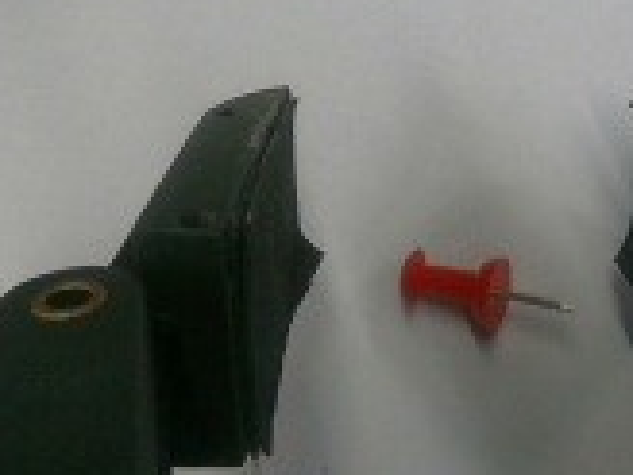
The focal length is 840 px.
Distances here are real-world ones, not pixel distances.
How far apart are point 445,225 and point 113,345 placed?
0.06 meters

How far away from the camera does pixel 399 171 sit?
120mm

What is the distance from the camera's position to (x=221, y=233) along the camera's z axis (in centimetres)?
7.2

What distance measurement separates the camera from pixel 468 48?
0.12 metres

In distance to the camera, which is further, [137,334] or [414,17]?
[414,17]

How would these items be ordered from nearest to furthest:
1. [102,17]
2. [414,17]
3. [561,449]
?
1. [561,449]
2. [414,17]
3. [102,17]

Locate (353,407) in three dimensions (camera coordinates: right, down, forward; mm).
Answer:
(5, 22, 112)

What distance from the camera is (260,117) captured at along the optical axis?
0.10 meters

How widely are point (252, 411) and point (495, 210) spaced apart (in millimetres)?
50

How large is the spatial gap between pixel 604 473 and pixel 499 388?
0.63 inches

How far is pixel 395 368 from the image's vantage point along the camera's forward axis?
0.367 ft

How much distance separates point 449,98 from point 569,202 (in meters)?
0.02

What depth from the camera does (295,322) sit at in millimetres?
119

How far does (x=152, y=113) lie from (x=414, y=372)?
62 millimetres

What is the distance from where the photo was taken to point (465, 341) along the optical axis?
0.11 metres

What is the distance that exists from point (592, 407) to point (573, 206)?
1.04 inches

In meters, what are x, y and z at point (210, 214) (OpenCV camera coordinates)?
(-0.009, -0.002, 0.075)

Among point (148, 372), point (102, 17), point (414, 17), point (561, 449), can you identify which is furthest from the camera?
point (102, 17)

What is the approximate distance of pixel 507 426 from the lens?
104mm

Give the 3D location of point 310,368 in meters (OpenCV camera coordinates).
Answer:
(0.000, 0.018, 0.116)

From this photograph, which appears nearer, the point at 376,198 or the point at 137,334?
the point at 137,334

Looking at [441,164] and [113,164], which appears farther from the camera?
[113,164]

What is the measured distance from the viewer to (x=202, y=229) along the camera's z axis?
7.4 centimetres
